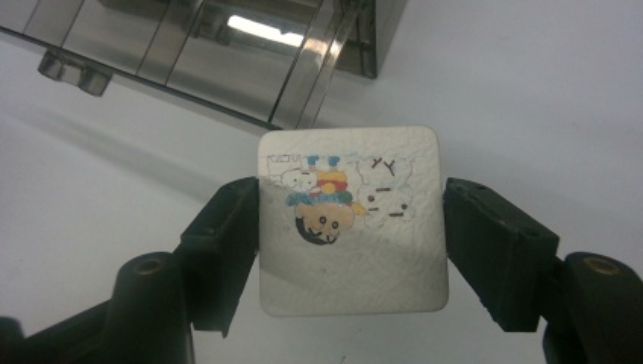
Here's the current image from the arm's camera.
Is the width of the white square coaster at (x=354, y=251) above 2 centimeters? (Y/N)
Y

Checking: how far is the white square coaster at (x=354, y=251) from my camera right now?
8.5 centimeters

